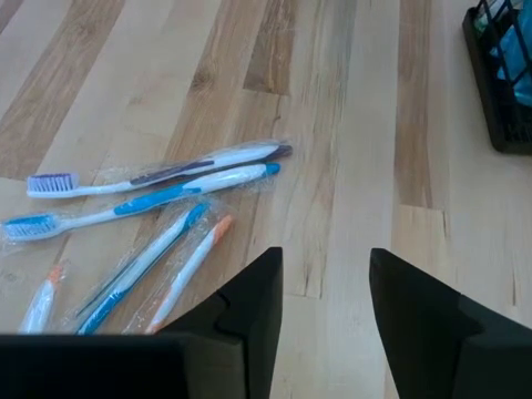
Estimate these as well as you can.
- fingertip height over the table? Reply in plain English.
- I'd estimate 0.133 meters.
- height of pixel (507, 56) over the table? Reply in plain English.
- Its height is 0.037 meters.
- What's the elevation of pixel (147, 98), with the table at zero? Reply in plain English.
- It's 0.000 meters up.
